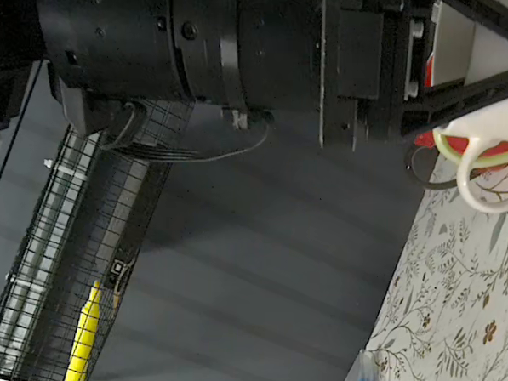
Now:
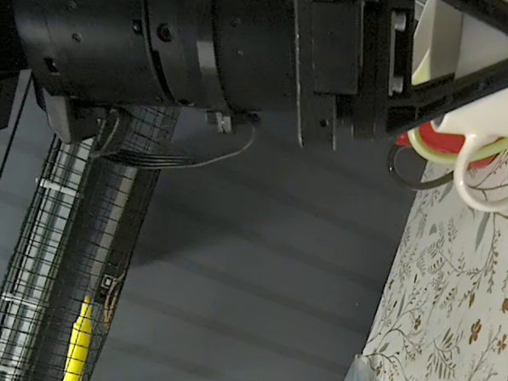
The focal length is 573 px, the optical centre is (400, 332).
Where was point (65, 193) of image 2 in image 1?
[73, 175]
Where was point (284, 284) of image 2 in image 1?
[289, 276]
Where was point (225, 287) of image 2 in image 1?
[230, 277]
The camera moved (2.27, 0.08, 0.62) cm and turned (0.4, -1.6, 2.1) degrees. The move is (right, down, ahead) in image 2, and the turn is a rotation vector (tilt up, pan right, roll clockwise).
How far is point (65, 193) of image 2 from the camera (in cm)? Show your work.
Same point in image 1: (73, 175)
Lens distortion: small, but non-square pixels can throw off triangulation
Depth by eye ≈ 62.6 cm
